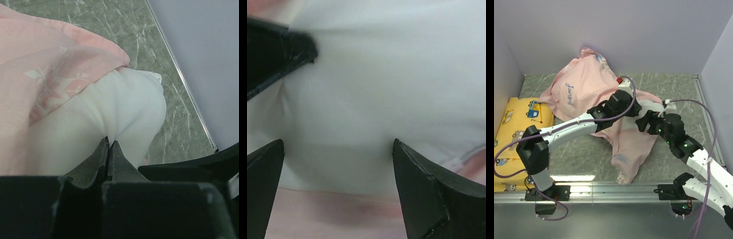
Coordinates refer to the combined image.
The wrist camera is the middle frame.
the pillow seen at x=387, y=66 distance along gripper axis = 3.3 cm
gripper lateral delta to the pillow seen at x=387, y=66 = right by 3.1 cm
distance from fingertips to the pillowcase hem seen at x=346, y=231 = 7.4 cm
